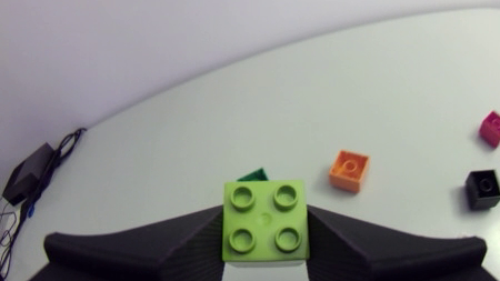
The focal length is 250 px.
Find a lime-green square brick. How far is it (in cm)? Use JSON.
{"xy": [265, 233], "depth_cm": 8.7}
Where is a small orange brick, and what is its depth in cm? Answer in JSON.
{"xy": [348, 171], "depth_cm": 22.8}
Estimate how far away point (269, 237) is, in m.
0.087
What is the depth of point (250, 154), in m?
0.312
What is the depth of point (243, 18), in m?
0.458
